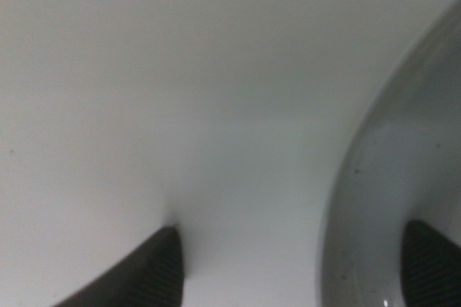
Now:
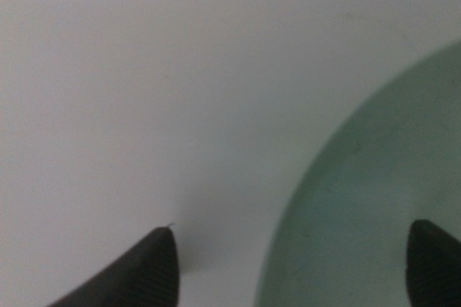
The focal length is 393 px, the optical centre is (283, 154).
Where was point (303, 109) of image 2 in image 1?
out of view
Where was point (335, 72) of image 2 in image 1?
out of view
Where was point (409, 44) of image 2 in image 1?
out of view
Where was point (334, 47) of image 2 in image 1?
out of view
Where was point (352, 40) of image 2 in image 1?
out of view
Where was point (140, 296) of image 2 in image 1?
on the gripper
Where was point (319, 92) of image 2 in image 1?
out of view
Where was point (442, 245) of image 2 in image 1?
on the gripper
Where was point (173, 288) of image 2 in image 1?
on the gripper
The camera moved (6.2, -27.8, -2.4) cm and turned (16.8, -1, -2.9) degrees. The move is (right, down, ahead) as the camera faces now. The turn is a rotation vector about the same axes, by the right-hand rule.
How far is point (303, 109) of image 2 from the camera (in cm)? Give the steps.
In image 1: out of view, so can't triangulate
Depth ≈ 13.7 cm
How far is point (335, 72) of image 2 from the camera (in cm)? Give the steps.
In image 1: out of view, so can't triangulate
Depth ≈ 13.8 cm
